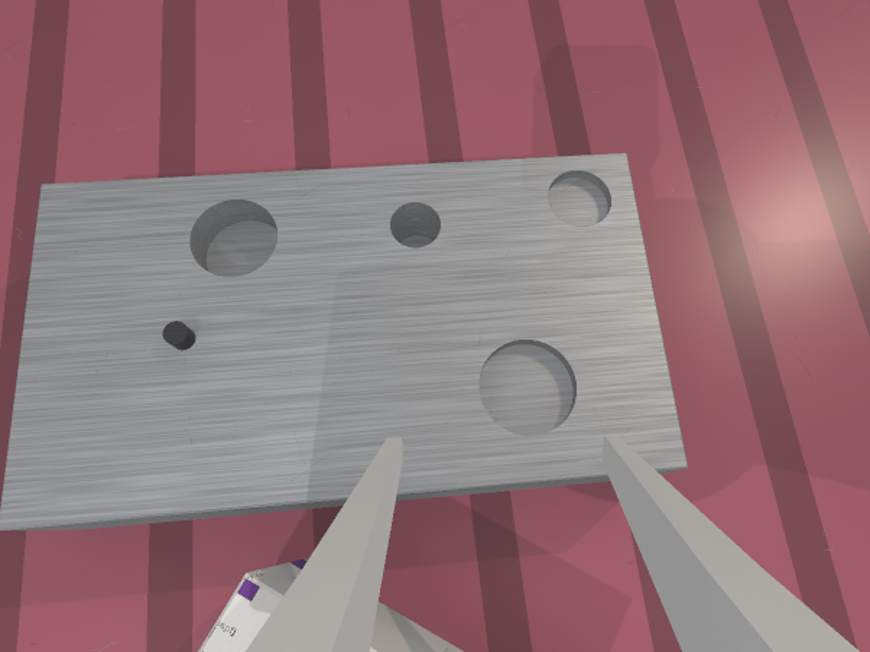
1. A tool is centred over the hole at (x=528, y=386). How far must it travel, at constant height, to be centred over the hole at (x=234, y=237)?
0.104 m
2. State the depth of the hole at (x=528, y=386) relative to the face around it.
0.005 m
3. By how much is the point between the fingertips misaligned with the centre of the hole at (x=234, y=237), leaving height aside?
0.107 m
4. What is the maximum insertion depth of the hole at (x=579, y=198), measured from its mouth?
0.005 m
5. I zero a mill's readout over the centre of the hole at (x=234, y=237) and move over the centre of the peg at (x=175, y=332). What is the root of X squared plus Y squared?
0.036 m
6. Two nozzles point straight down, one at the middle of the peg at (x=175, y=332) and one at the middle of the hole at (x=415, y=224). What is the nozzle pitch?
0.079 m
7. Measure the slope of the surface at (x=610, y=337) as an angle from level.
0°
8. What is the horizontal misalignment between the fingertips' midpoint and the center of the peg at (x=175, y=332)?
0.099 m
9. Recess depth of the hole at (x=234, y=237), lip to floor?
0.014 m
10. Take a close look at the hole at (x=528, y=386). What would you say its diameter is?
0.030 m
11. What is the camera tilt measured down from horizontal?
71°
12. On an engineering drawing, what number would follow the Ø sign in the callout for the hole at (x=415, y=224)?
0.016 m
